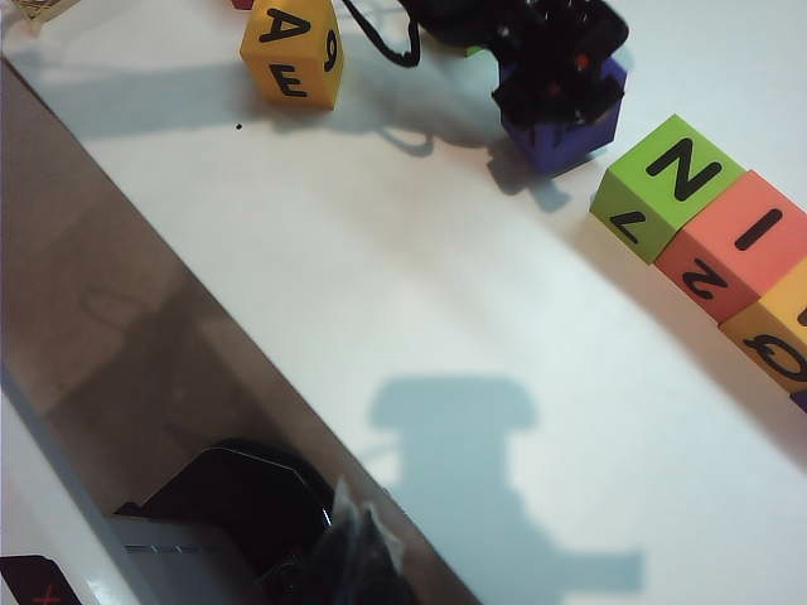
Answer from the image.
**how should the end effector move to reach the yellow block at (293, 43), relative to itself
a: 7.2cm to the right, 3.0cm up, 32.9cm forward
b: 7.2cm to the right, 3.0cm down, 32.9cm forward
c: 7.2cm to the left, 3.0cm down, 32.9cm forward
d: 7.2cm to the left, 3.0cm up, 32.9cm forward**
d: 7.2cm to the left, 3.0cm up, 32.9cm forward

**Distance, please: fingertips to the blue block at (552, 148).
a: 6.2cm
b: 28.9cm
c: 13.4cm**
b: 28.9cm

